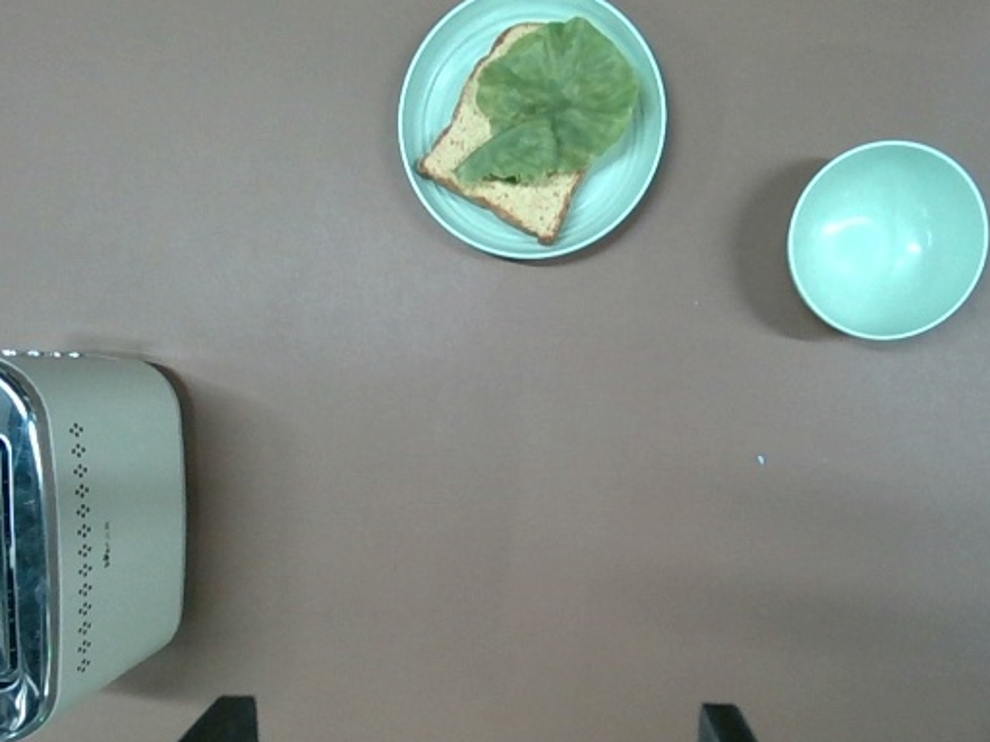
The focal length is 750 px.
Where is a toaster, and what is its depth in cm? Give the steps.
Position in the image: (41, 456)
Opposite edges: (43, 350), (43, 723)
Apparent size = 723 - 350 = 373 px
Physical size: about 24.6 cm
Distance from the camera = focal length * physical size / apparent size = 750 * 24.6 / 373 = 49.5 cm
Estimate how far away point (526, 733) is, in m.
0.63
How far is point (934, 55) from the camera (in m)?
0.55
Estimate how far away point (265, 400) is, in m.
0.62
